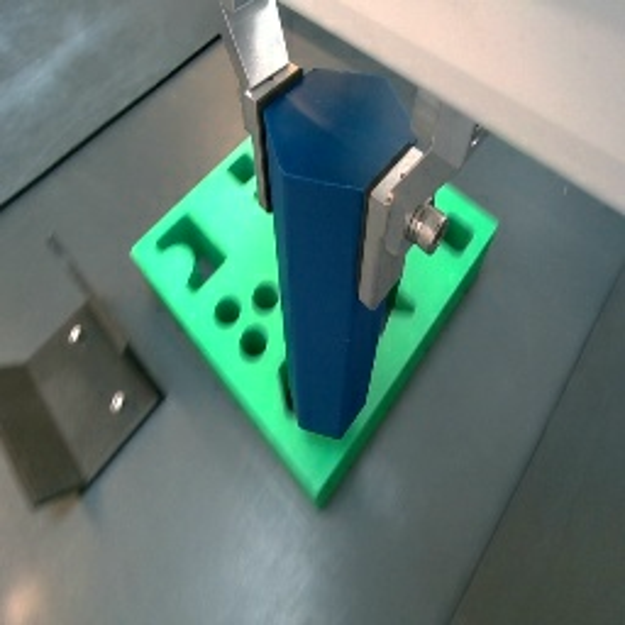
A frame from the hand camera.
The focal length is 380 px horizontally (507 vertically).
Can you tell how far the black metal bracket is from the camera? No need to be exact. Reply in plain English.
The distance from the camera to the black metal bracket comes out to 328mm.
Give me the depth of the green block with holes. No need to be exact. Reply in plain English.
Seen from the camera, the green block with holes lies at a depth of 366mm.
